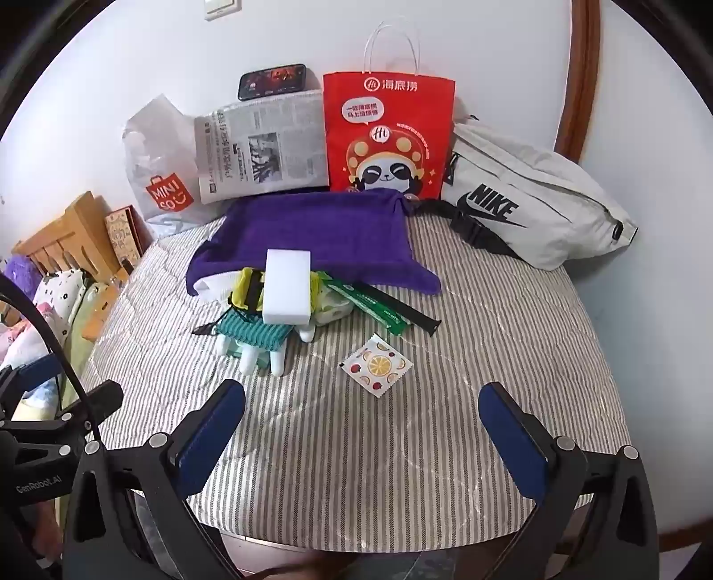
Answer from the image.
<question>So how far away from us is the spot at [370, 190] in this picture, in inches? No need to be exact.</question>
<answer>about 20 in</answer>
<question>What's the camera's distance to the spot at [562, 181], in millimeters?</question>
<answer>about 322 mm</answer>
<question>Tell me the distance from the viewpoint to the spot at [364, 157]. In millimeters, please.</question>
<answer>about 467 mm</answer>
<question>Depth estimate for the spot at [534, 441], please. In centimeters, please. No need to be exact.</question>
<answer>about 6 cm</answer>
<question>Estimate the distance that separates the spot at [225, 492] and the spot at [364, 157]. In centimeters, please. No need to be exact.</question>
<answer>about 56 cm</answer>
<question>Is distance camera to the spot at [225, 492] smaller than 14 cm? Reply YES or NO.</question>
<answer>NO</answer>
